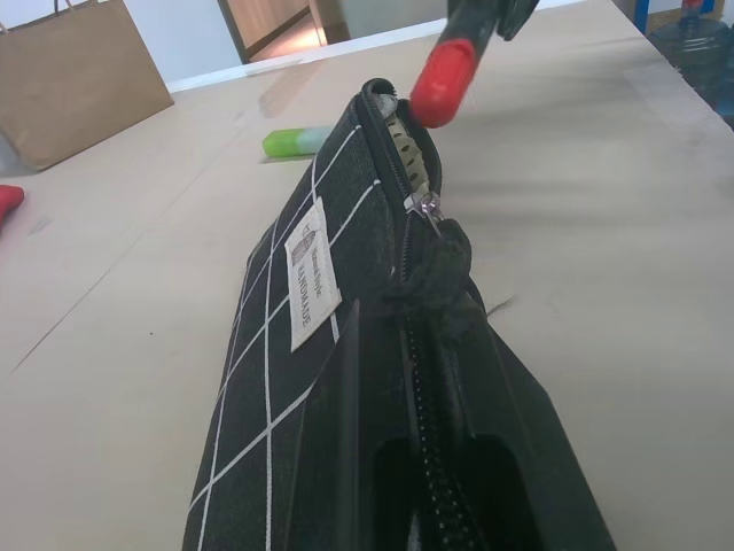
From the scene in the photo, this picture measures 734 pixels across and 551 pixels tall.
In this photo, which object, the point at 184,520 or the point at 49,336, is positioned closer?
the point at 184,520

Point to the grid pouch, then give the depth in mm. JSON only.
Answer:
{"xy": [299, 333], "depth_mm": 140}

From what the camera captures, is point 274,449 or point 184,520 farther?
point 184,520

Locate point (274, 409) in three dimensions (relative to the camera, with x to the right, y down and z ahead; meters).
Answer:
(-0.027, 0.039, 0.132)

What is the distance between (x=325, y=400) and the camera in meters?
0.067

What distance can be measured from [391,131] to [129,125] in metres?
0.634

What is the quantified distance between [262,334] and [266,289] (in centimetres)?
2.3

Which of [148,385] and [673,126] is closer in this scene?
[148,385]

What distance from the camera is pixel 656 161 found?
0.252 m

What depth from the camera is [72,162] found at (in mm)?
616

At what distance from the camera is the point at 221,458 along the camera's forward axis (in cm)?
14.8

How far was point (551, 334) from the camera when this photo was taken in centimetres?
17.8

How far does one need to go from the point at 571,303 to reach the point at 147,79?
67.7 cm

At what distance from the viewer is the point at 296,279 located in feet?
0.524

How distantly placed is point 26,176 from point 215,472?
0.666 m

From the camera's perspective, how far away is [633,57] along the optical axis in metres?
0.373

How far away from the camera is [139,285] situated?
300mm

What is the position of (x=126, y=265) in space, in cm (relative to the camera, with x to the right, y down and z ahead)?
(-17.4, -0.7, 32.6)
